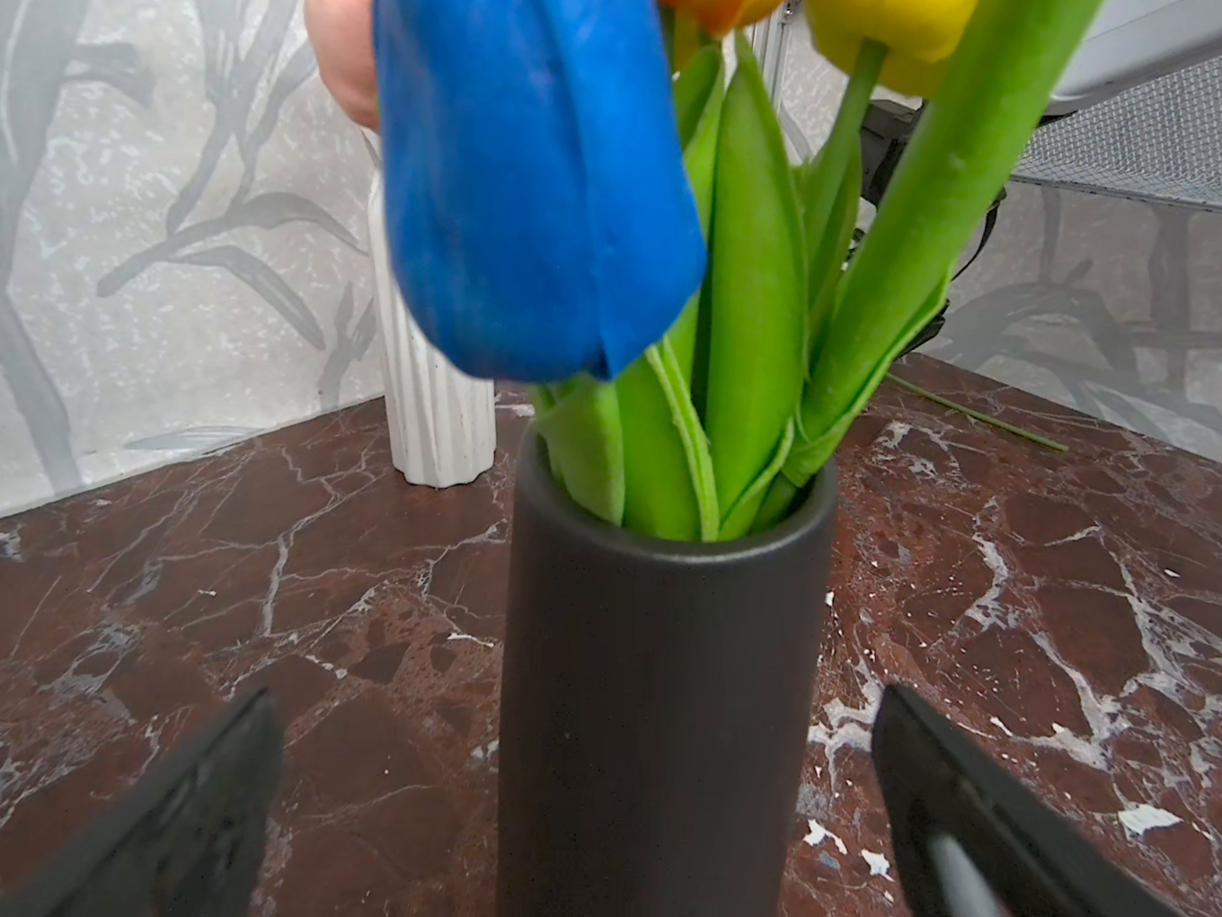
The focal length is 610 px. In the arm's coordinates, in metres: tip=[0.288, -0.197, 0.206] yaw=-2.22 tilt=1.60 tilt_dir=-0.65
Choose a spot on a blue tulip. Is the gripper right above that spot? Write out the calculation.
Blue tulip: pixel (546, 245)
Where the gripper would land: (571, 726)
Offset right in the image: about -0.003 m
Offset up in the image: about -0.012 m (as if seen from straight overhead; perspective puts the point's pixel above the landing spot)
Image right, in the arm's axes = (cos(yaw), sin(yaw)) = (cos(-2.22), sin(-2.22)) = (-0.605, -0.797)
Image up, in the arm's axes = (-sin(yaw), cos(yaw)) = (0.797, -0.605)
Move = offset right * image right + offset up * image up = -0.003 * (-0.605, -0.797) + (-0.012) * (0.797, -0.605) = (-0.008, 0.010) m
New position = tip + move = (0.288, -0.197) + (-0.008, 0.010) = (0.280, -0.187) m
Length of the move = sqrt((-0.008)^2 + 0.010^2) = 0.013 m
Lined up (within 0.02 m)? 0.013 < 0.02, so yes
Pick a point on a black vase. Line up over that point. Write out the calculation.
Black vase: pixel (660, 654)
Where the gripper would land: (571, 726)
Offset right in the image: about 0.017 m
Offset up in the image: about 0.018 m
Image right, in the arm's axes = (cos(yaw), sin(yaw)) = (cos(-2.22), sin(-2.22)) = (-0.605, -0.797)
Image up, in the arm's axes = (-sin(yaw), cos(yaw)) = (0.797, -0.605)
Move = offset right * image right + offset up * image up = 0.017 * (-0.605, -0.797) + 0.018 * (0.797, -0.605) = (0.004, -0.024) m
New position = tip + move = (0.288, -0.197) + (0.004, -0.024) = (0.292, -0.221) m
Length of the move = sqrt(0.004^2 + (-0.024)^2) = 0.024 m
Lined up already (within 0.02 m)? 0.024 >= 0.02, so no
